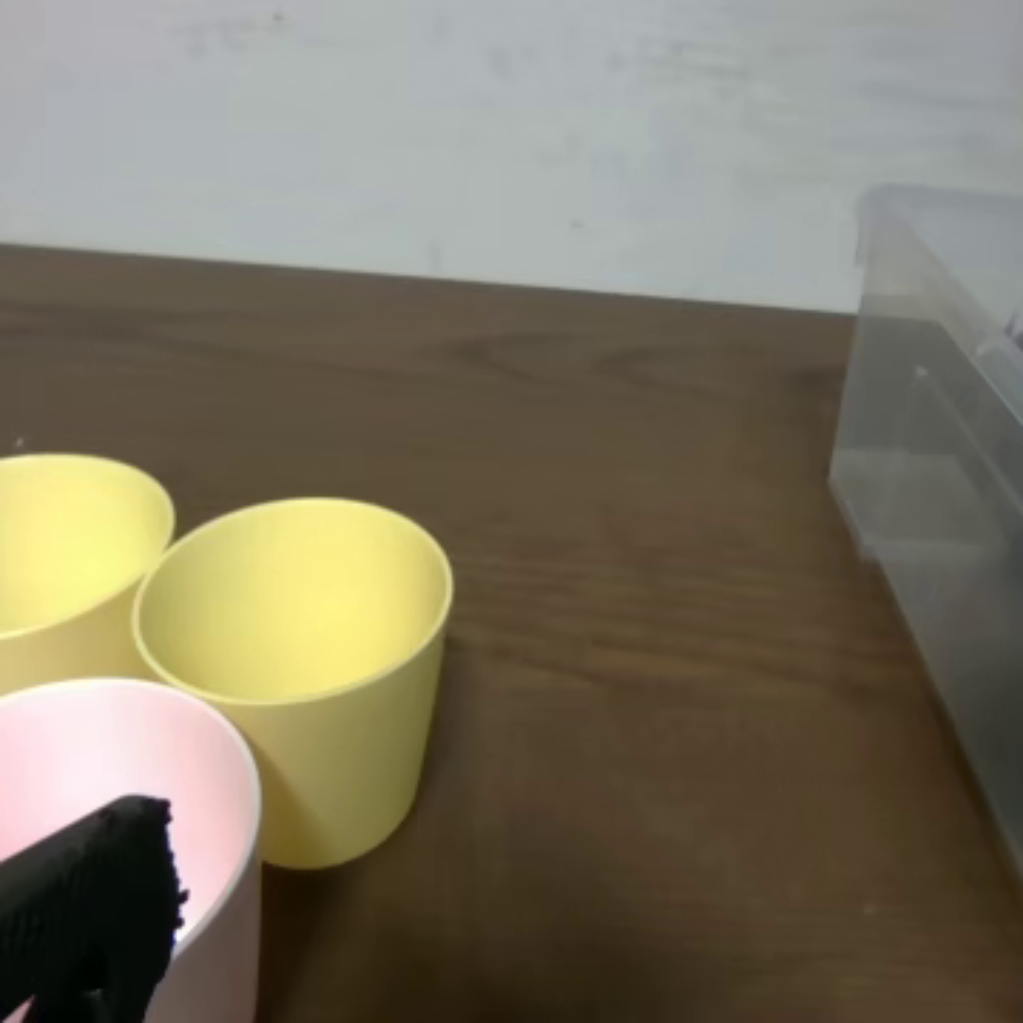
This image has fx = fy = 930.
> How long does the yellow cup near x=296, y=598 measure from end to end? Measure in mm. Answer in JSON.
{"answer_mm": 95}
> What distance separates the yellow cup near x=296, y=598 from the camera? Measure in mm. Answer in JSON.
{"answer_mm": 274}
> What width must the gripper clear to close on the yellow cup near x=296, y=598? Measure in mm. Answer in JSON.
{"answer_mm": 63}
